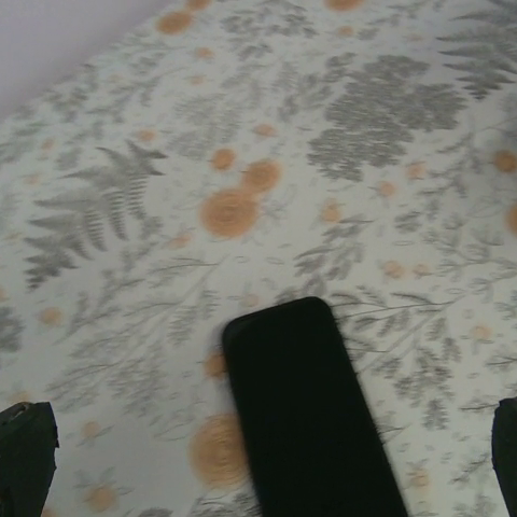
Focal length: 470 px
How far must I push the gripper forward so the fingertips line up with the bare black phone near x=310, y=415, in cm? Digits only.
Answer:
13.5
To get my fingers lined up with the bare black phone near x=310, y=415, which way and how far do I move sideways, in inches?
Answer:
1.0 right
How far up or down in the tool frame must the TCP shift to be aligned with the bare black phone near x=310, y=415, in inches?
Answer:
4.9 down
